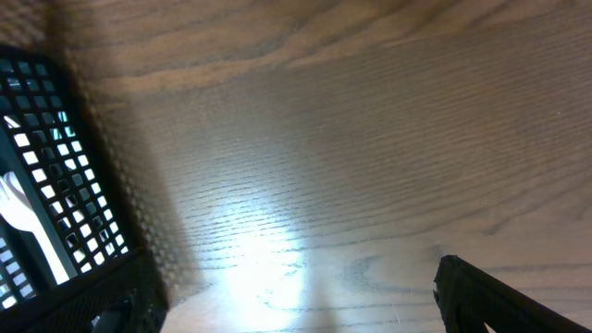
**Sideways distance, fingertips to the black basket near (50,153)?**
left: 6.8 in

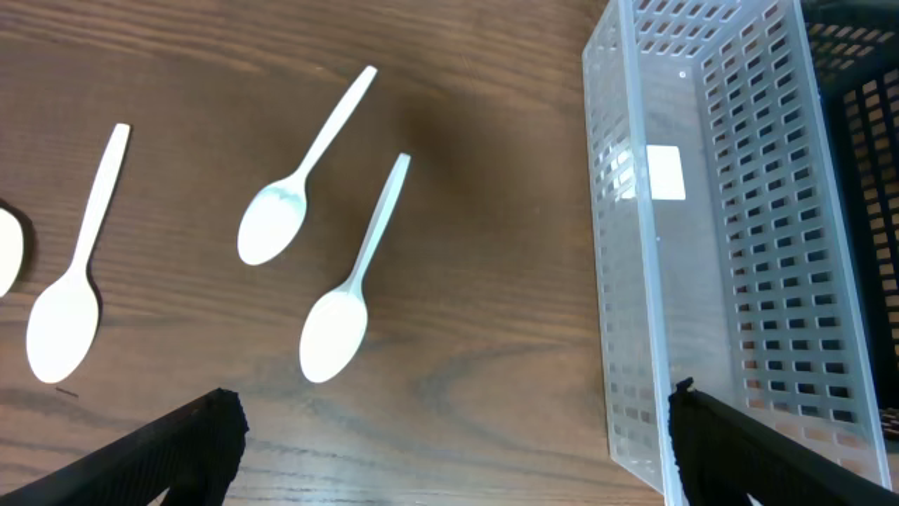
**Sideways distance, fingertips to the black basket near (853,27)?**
right: 11.8 in

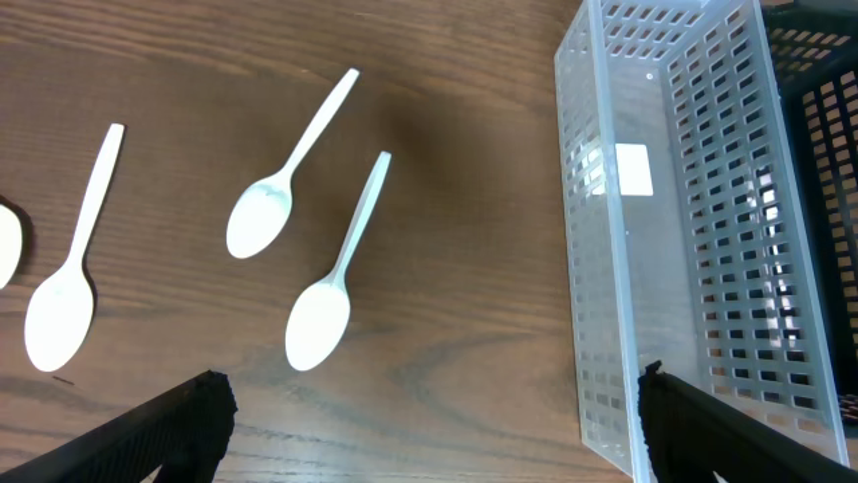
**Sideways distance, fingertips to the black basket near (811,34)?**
right: 11.9 in

